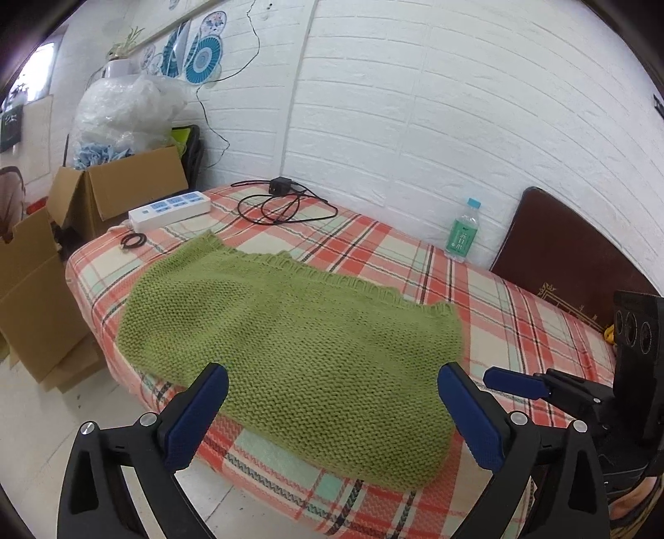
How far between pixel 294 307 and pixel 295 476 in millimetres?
161

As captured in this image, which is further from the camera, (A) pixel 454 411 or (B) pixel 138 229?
(B) pixel 138 229

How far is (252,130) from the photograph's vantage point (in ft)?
2.05

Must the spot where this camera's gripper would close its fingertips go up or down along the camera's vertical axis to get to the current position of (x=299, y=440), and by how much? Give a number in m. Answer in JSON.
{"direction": "down", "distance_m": 0.074}

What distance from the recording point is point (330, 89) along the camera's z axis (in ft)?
1.65

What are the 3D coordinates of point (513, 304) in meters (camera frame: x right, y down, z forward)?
(0.374, 0.036, 0.435)

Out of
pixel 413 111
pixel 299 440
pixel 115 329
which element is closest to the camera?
pixel 299 440

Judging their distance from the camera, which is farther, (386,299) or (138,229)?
(138,229)

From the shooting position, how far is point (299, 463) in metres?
0.17

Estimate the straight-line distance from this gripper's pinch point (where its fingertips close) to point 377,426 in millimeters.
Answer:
84

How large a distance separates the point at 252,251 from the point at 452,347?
0.32 m

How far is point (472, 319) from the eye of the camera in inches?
14.65

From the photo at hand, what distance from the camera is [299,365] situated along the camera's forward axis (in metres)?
0.20

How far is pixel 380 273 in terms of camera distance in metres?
0.42

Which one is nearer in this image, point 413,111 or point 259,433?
point 259,433

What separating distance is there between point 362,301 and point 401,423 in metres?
0.14

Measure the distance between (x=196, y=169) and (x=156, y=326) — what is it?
2.365 ft

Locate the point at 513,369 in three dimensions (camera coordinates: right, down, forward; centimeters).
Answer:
(26.8, 12.2, 29.6)

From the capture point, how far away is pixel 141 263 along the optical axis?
1.067ft

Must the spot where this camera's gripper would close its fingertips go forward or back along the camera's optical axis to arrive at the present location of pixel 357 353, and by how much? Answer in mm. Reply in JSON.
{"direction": "forward", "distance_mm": 84}

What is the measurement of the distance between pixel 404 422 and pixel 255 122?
78.4 cm

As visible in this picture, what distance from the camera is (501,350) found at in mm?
326

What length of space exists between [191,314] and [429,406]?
225 mm

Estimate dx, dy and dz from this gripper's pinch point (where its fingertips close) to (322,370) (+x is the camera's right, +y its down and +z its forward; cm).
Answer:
(-0.9, 3.0, 6.4)

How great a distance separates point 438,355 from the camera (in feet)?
0.75

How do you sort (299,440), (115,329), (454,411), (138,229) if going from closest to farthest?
(454,411), (299,440), (115,329), (138,229)

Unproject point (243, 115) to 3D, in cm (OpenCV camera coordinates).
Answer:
(-27.0, -51.8, 60.8)
